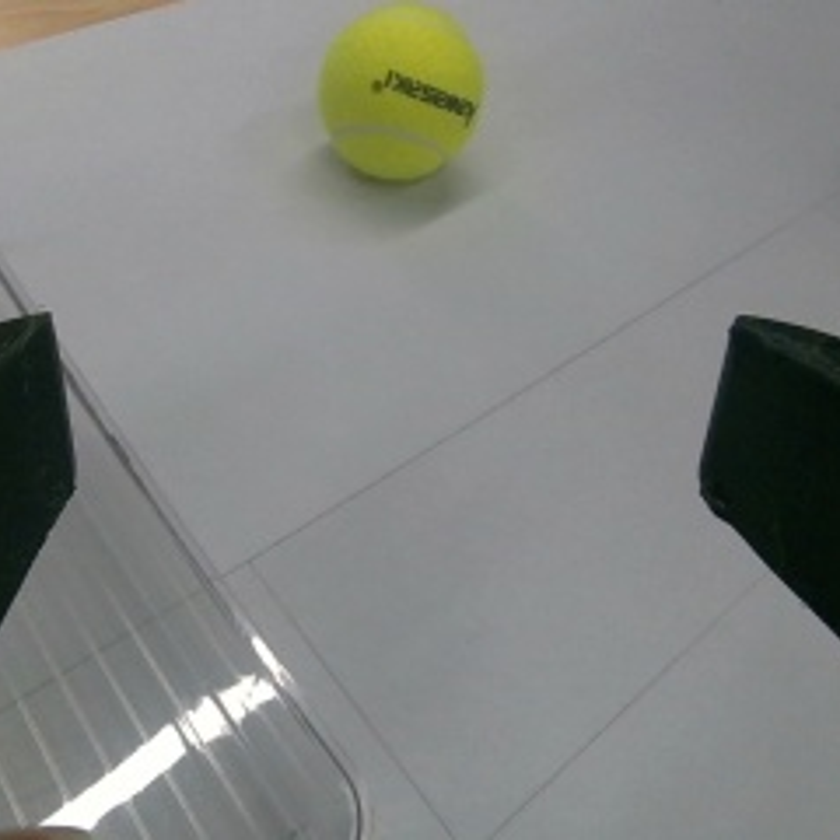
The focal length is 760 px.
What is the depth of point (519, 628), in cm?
21.0
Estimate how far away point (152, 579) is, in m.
0.208
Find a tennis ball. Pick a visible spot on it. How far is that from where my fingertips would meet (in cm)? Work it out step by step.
Where the fingertips would meet: at (373, 387), depth ≈ 10.8 cm
Tennis ball: at (404, 68), depth ≈ 27.9 cm
Ahead = object depth − fingertip depth = 27.9 − 10.8 = 17.1 cm
Right of the fingertips ≈ 1.9 cm
Down from the fingertips ≈ -12.5 cm
Distance = √(ahead² + right² + down²) = √(17.1² + 1.9² + (-12.5)²) = 21.3 cm
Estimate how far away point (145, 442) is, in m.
0.235
